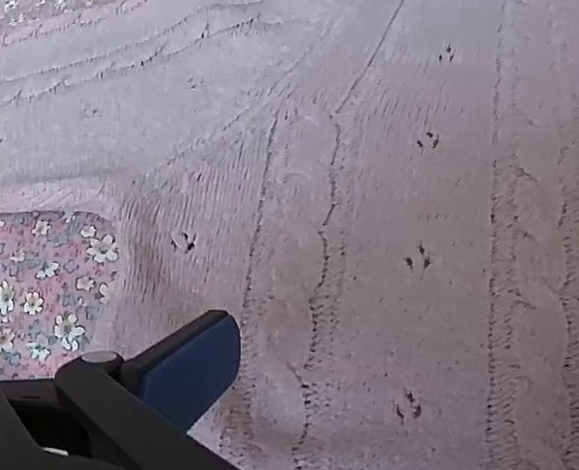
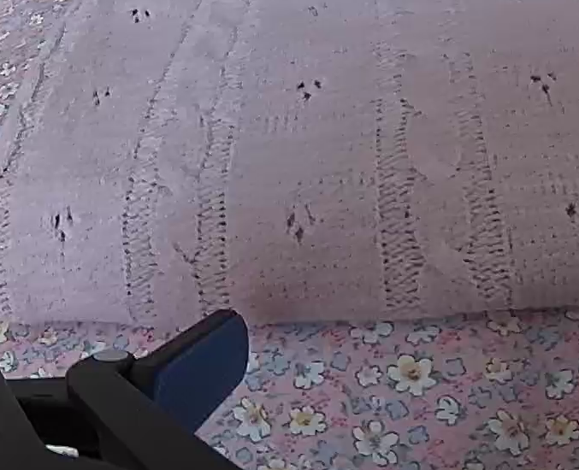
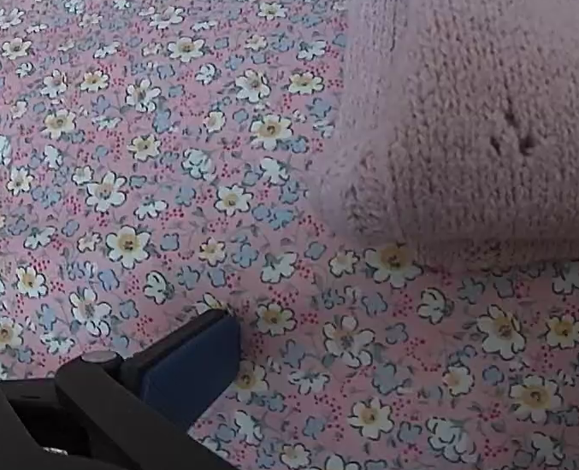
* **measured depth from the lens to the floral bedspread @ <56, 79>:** 20.7 centimeters
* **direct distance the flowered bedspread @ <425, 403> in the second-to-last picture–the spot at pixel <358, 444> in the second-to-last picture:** 2.2 centimeters
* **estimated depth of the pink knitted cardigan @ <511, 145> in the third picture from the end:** 21.8 centimeters
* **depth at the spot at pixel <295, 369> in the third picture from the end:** 19.2 centimeters
